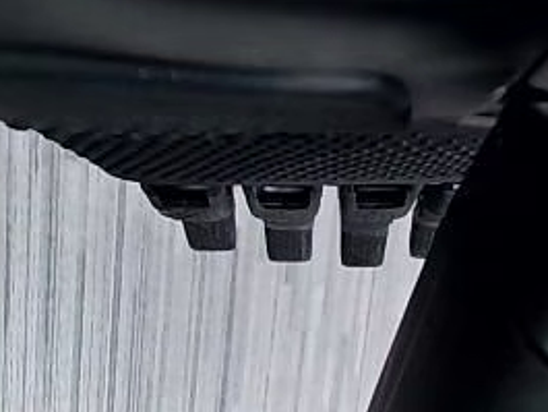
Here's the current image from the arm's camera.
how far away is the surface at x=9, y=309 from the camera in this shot I'd estimate 73.2 centimeters.
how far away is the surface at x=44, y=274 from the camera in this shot I'd estimate 76.1 centimeters.
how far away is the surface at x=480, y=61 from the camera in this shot I'd estimate 6.4 centimeters.
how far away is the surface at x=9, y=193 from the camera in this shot I'd estimate 72.7 centimeters.
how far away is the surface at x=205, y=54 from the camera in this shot I'd estimate 6.7 centimeters.
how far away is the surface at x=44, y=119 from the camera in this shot I'd estimate 7.8 centimeters.
